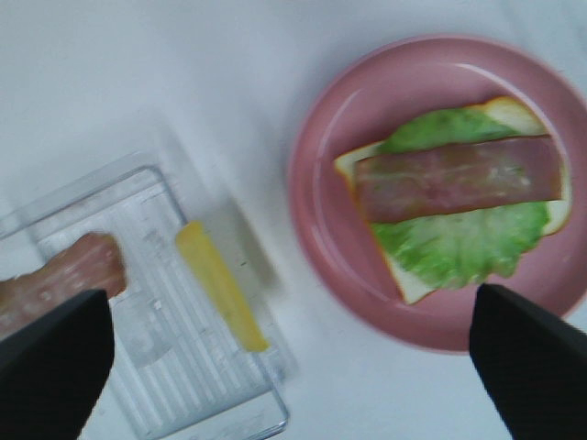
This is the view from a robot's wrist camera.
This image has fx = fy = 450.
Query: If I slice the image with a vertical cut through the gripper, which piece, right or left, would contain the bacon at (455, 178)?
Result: right
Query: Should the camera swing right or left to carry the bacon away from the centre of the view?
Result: left
